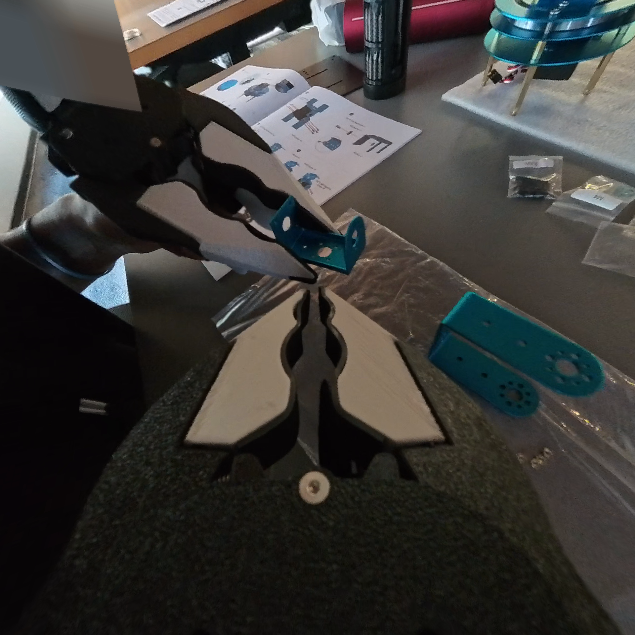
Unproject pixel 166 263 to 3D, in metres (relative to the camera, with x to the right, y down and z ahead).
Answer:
(-0.163, -0.059, 0.289)

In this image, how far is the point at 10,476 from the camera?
129 millimetres

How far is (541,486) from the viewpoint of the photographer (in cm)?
14.3

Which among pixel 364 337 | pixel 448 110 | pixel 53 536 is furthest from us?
pixel 448 110

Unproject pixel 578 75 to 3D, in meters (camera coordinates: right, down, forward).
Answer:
(0.284, -0.262, 0.289)

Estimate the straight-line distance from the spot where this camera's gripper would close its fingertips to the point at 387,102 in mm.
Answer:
347

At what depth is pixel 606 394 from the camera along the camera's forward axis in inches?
6.11

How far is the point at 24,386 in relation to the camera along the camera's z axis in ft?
0.495

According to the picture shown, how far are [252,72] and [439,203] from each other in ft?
1.488

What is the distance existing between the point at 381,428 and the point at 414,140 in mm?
342

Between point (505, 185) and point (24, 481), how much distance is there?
39.5 centimetres

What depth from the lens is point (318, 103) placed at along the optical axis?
1.219 feet

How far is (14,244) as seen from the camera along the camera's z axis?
0.696 feet

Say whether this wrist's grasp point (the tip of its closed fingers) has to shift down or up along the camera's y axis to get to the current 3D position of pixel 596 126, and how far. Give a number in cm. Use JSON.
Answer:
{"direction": "up", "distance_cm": 16.3}

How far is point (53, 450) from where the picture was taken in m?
0.149

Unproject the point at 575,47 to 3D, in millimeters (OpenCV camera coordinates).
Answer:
(222, -233, 229)

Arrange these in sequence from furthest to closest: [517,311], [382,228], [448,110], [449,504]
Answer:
[448,110]
[382,228]
[517,311]
[449,504]

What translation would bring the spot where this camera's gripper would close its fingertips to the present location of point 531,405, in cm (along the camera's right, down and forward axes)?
(12.9, 6.8, 0.6)

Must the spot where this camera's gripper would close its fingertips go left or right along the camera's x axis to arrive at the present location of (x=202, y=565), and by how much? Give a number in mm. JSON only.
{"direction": "left", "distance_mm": 17}

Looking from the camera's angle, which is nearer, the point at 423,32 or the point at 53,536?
the point at 53,536

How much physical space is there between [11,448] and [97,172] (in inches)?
5.77

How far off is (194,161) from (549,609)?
22.1cm

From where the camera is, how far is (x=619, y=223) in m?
0.198

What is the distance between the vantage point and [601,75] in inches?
11.07

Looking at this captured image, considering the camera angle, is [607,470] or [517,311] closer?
[607,470]

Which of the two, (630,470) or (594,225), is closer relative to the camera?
(630,470)

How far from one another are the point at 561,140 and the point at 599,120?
4.1 cm
